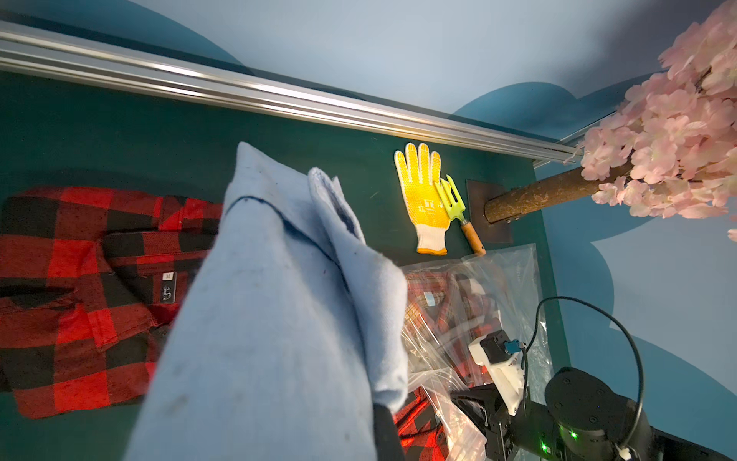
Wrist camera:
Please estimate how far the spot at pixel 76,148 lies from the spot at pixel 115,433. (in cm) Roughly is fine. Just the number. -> 32
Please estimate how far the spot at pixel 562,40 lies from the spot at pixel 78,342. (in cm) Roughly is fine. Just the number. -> 69
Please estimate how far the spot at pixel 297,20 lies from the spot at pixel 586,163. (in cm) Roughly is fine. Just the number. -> 48
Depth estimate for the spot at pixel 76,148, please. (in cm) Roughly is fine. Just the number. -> 31
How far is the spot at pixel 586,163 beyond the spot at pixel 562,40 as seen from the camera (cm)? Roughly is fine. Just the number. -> 6
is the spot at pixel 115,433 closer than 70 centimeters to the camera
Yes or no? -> Yes.
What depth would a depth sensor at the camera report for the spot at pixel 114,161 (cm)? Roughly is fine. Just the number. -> 33
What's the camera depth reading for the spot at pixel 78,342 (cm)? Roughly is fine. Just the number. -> 26
